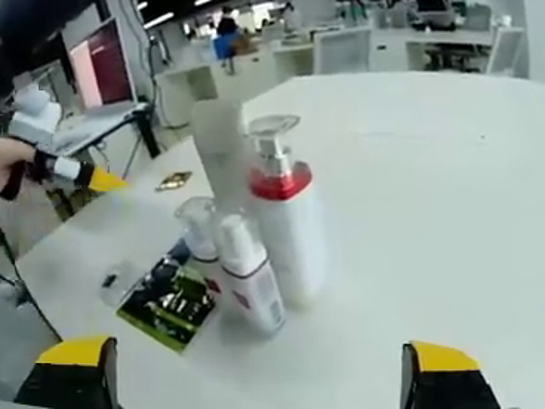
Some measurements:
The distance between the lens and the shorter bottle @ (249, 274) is 21.3 centimetres.
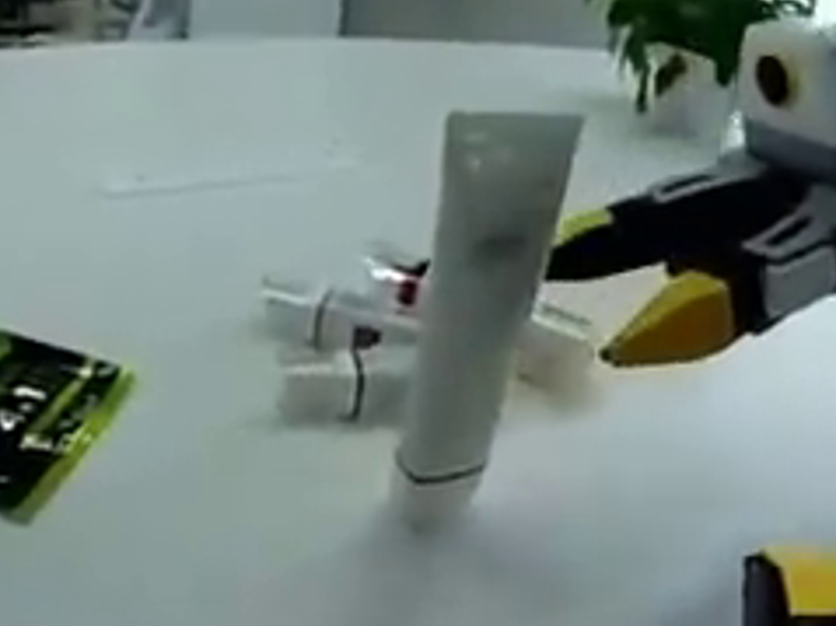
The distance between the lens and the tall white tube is 24.8 centimetres.
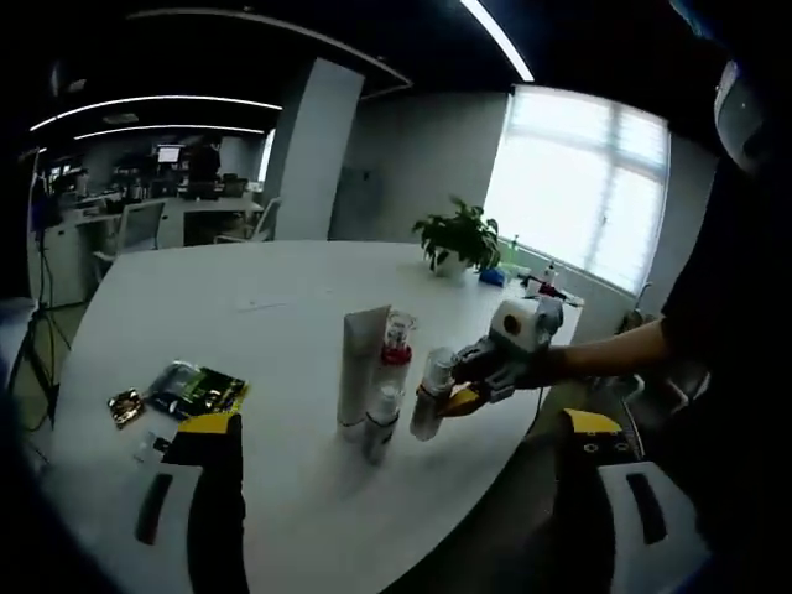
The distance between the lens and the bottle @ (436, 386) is 24.8 centimetres.
